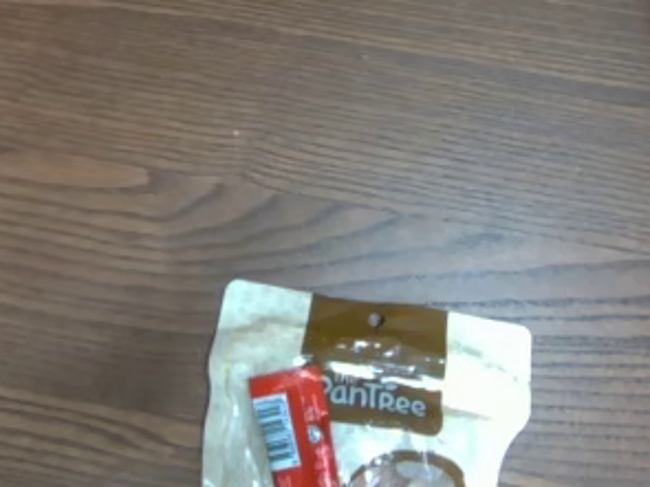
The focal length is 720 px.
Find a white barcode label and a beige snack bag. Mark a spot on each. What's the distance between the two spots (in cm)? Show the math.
White barcode label: pixel (269, 406), depth ≈ 32.7 cm
Beige snack bag: pixel (426, 369), depth ≈ 34.6 cm
Gap across the image ≈ 7.6 cm
Depth gap = 34.6 - 32.7 = 1.9 cm
Straight-line distance = sqrt(gap across the image^2 + depth gap^2) = sqrt(7.6^2 + 1.9^2) = 7.8 cm
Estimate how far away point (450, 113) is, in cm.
38.6
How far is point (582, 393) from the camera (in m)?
0.361
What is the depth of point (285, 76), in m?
0.389
